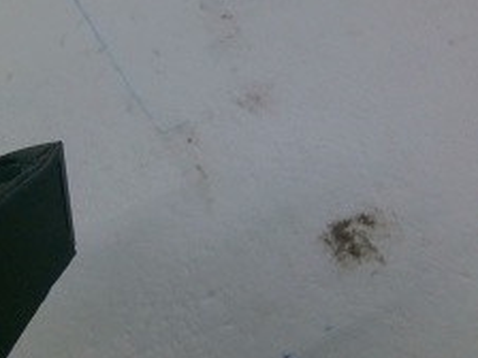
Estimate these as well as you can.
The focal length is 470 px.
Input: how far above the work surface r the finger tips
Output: 6.4 centimeters
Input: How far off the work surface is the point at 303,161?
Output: 0.0 centimeters
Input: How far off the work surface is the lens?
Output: 16.3 centimeters
